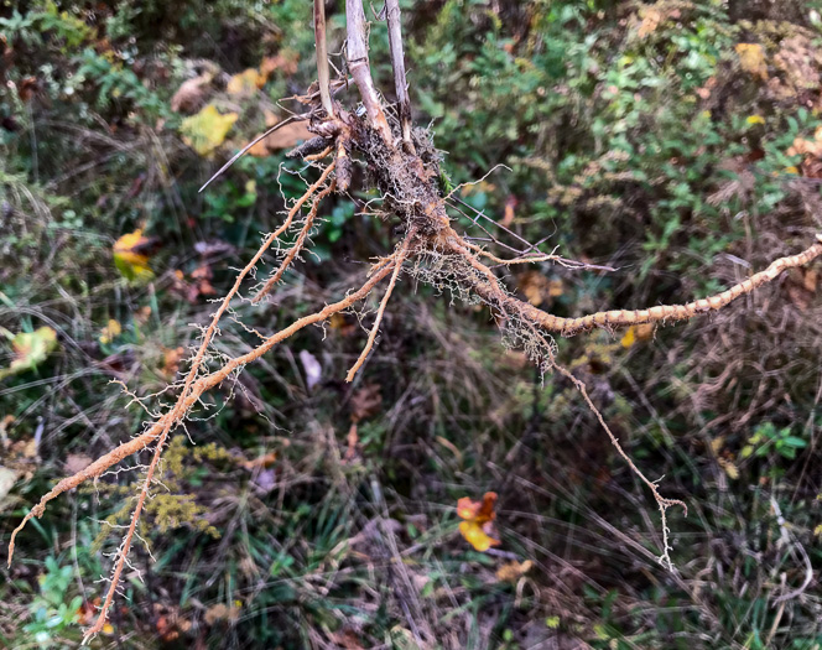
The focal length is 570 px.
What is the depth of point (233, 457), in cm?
64.3
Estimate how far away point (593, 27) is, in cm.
71.6
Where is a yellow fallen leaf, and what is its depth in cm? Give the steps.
Position in the image: (207, 129)
Edges: (186, 143), (235, 113)
Span in pixels = √((235 − 186)² + (143 − 113)²) = 57 px
Physical span ≈ 7.0 cm
Distance = focal length × physical span / span in pixels = 570 × 7.0 / 57 = 70.0 cm
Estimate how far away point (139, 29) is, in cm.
79.0
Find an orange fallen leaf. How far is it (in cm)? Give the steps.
Position in the image: (478, 521)
Edges: (475, 502), (483, 551)
Span in pixels = √((483 − 475)² + (551 − 502)²) = 50 px
Physical span ≈ 5.5 cm
Distance = focal length × physical span / span in pixels = 570 × 5.5 / 50 = 62.7 cm
